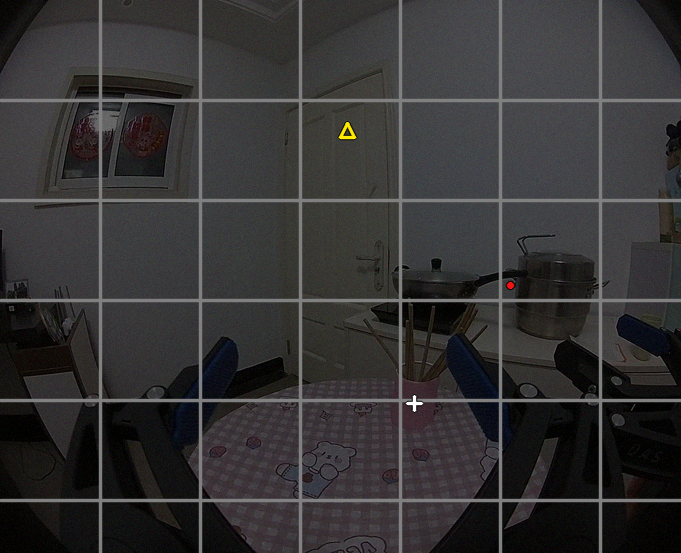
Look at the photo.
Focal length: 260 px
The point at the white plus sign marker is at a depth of 1.3 ft.
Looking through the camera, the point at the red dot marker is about 3.0 ft away.
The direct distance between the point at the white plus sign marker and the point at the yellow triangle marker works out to 4.7 ft.
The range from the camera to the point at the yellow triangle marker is 4.6 ft.
